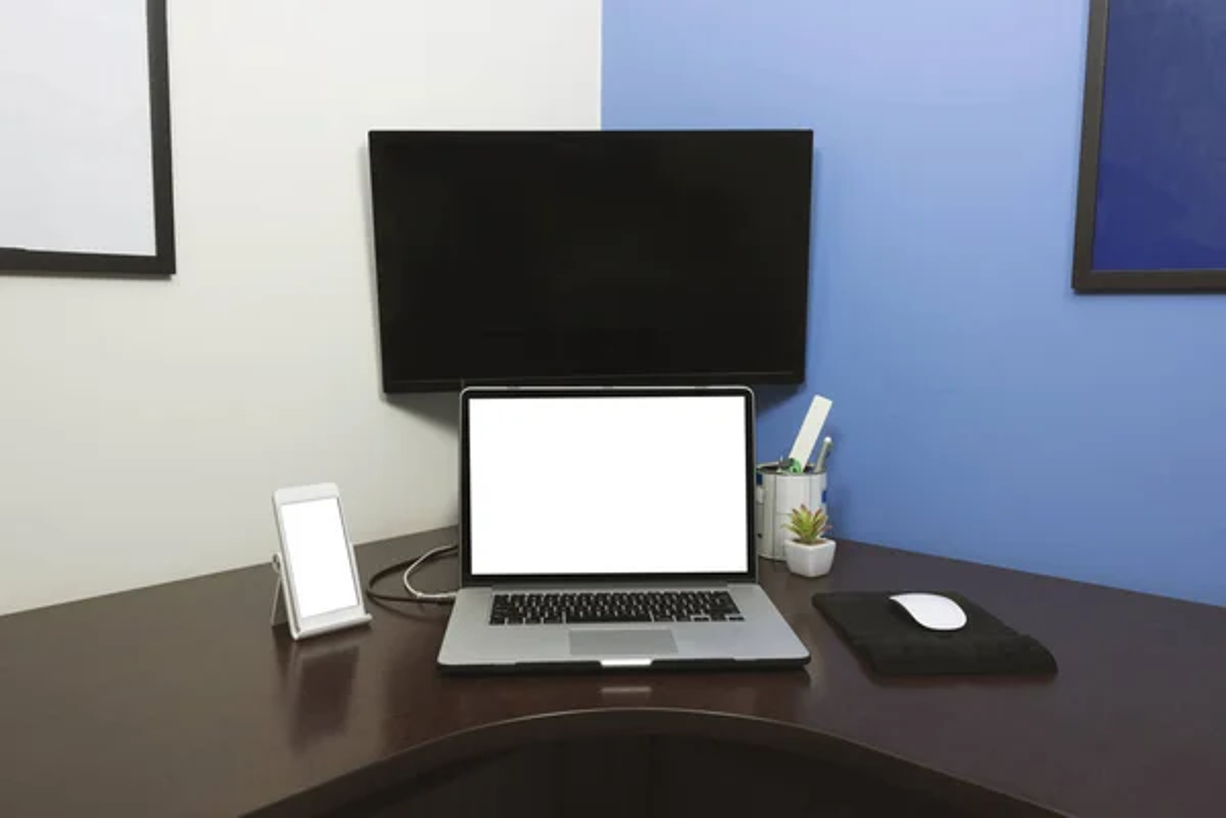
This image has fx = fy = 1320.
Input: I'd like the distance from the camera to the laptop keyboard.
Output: 146 cm
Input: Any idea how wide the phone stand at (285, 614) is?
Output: 7 cm
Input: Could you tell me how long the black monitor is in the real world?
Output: 56 cm
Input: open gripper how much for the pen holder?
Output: 10 cm
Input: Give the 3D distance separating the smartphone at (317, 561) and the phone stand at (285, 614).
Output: 7 cm
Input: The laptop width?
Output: 35 cm
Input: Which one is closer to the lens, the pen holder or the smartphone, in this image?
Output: the smartphone
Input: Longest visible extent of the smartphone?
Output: 16 cm
